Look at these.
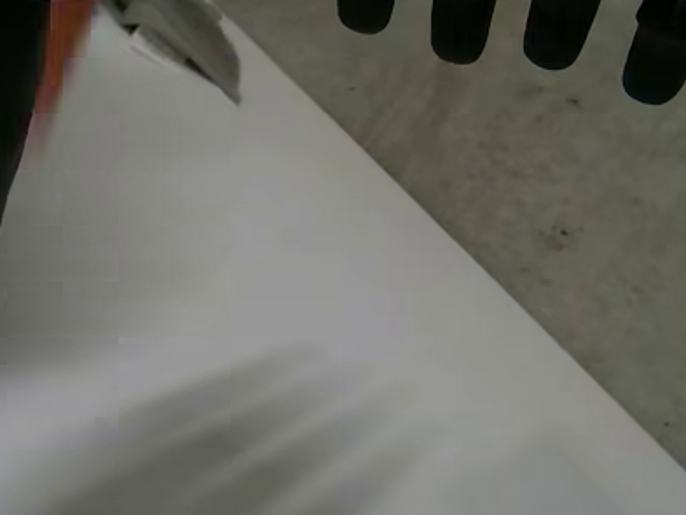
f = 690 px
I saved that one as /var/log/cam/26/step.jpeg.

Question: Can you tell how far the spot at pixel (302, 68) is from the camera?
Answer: 76.1 centimeters

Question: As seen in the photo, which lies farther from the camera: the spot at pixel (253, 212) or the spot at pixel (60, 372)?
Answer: the spot at pixel (253, 212)

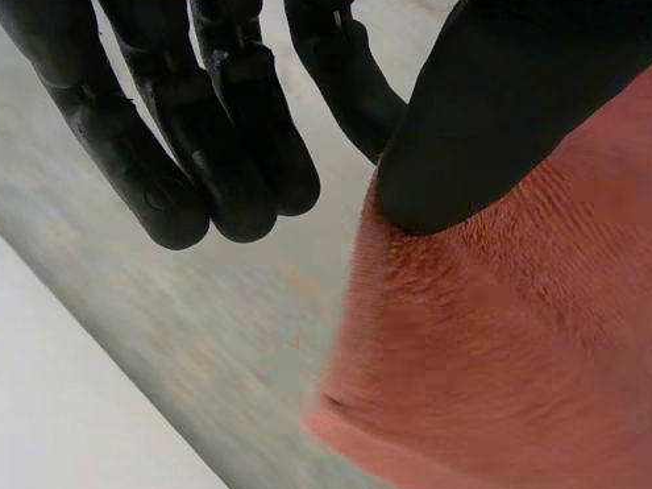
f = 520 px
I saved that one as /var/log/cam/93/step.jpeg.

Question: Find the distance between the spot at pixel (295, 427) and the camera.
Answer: 54.7 centimeters

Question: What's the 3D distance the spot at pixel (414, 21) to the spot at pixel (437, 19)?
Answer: 2.6 centimeters

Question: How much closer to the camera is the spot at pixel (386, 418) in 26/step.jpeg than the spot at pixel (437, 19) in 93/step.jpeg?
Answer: 20.0 centimeters

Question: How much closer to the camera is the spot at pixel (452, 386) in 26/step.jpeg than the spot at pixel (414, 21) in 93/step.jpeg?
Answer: 13.3 centimeters

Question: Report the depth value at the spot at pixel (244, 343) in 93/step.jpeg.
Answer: 57.3 centimeters

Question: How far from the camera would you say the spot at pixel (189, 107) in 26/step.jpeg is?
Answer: 51.4 centimeters

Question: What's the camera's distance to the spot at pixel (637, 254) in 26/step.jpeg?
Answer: 61.7 centimeters

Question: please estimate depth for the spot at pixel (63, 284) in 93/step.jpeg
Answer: 64.7 centimeters

